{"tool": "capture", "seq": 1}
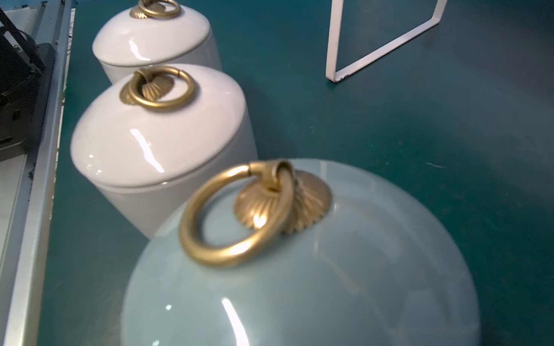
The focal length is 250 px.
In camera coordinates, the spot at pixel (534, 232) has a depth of 15.3 cm.
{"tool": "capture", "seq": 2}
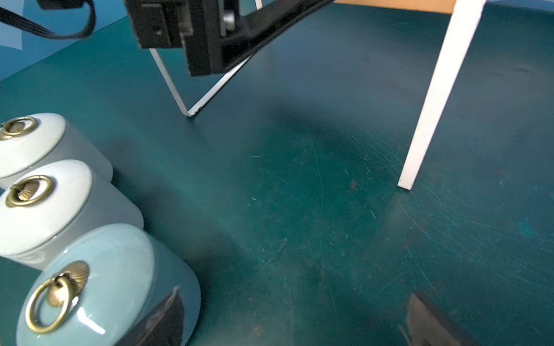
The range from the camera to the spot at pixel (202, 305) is 21.6 cm.
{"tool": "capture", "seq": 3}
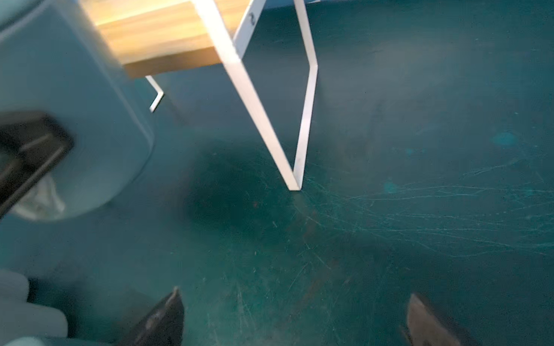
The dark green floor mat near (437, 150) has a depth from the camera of 25.8 cm.
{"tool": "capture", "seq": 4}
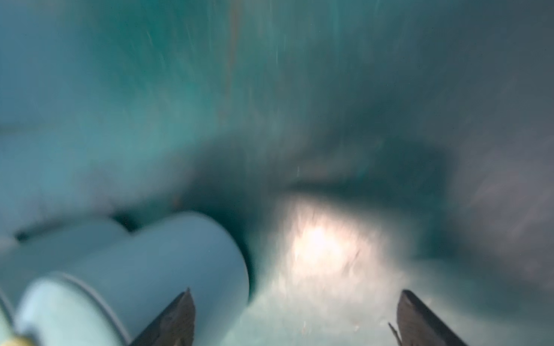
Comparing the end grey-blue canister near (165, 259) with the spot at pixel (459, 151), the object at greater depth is the end grey-blue canister near (165, 259).
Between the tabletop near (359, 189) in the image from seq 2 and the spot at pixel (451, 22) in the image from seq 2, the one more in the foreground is the spot at pixel (451, 22) in the image from seq 2.
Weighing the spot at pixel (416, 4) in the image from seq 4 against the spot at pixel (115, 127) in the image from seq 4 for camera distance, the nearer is the spot at pixel (416, 4) in the image from seq 4.
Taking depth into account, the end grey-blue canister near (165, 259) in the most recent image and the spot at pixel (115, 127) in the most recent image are 11.9 cm apart.
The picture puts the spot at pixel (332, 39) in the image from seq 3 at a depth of 42.5 cm.
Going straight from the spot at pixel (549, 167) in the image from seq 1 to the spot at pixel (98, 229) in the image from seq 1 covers 32.9 cm.
